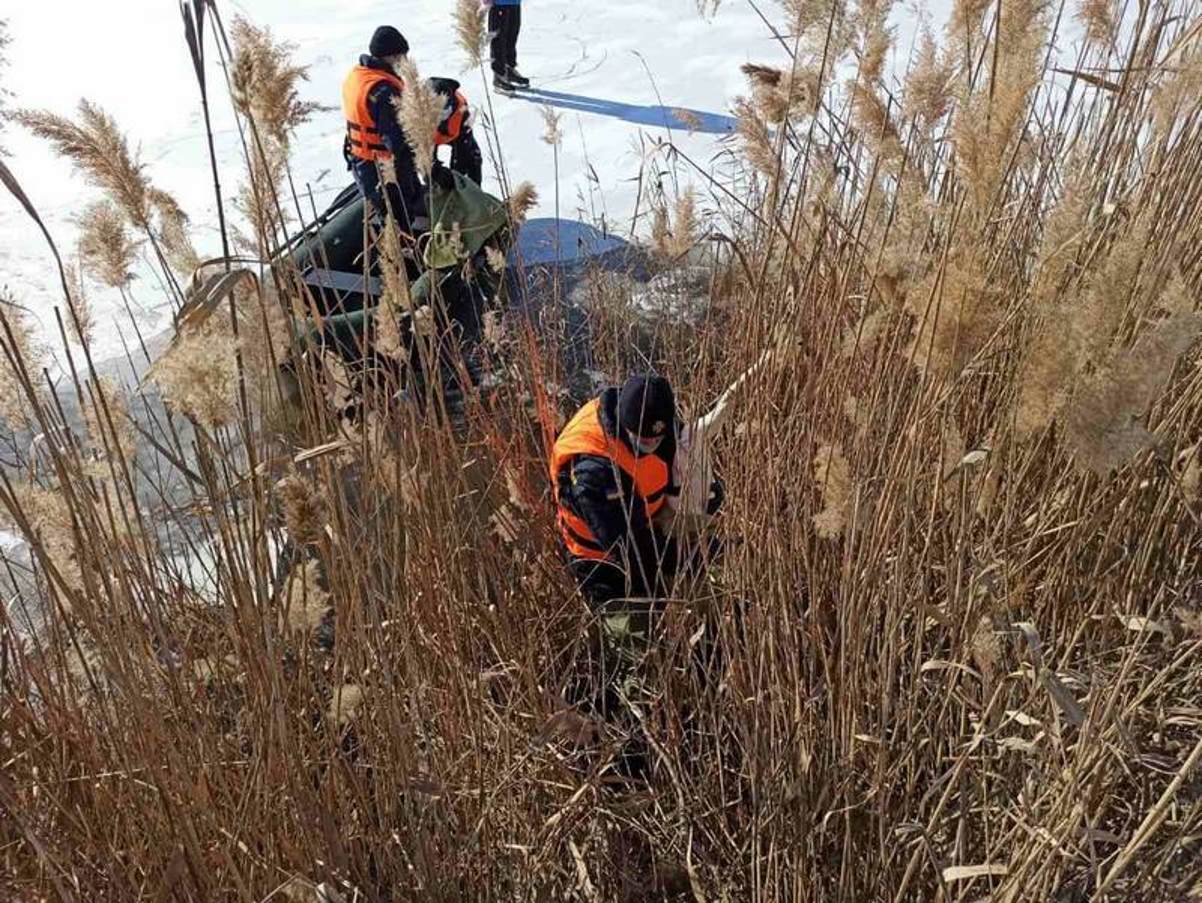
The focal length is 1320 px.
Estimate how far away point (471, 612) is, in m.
3.82
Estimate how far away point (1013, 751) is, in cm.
312.7
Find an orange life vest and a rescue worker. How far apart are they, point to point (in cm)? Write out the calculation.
Orange life vest: pixel (621, 457), depth ~ 422.3 cm
Rescue worker: pixel (616, 490), depth ~ 419.7 cm
Gap in the image plane ~ 10.6 cm
Depth gap = 422.3 - 419.7 = 2.6 cm
Total distance = sqrt(gap in the image plane**2 + depth gap**2) = sqrt(10.6**2 + 2.6**2) = 10.9 cm
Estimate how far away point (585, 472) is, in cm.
419.6
